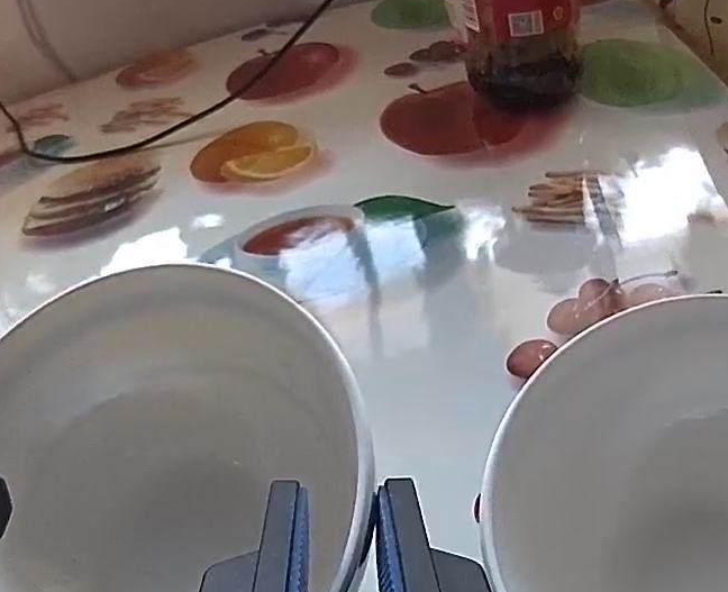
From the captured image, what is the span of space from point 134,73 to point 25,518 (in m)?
0.47

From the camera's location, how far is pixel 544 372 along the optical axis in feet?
0.51

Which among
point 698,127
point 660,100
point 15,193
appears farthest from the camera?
point 15,193

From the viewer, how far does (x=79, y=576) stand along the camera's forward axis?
14.8cm

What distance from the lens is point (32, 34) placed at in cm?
53.7

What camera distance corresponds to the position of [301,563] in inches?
3.76

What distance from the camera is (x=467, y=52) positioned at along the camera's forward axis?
0.36 m

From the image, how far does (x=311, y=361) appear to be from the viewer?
143 mm

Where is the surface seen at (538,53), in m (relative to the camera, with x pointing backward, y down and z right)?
(-0.332, -0.125, 0.090)

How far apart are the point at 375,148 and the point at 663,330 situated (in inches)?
8.95

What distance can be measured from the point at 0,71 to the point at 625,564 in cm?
63.2

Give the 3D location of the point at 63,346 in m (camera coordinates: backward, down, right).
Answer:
(-0.162, 0.012, -0.076)

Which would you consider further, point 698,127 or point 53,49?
point 53,49

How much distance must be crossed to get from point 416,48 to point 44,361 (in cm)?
35.5

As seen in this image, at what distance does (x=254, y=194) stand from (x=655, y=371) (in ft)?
0.80

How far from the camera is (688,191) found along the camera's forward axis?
0.28m

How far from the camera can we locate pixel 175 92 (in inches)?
18.91

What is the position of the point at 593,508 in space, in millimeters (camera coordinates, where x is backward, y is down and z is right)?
(-156, 51, 56)

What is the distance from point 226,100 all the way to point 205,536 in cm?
34.6

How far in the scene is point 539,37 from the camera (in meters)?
0.33

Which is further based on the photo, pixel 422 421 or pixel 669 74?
pixel 669 74

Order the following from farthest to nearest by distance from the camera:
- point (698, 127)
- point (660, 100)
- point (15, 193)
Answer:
point (15, 193) > point (660, 100) > point (698, 127)

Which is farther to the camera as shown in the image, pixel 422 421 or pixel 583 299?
pixel 583 299
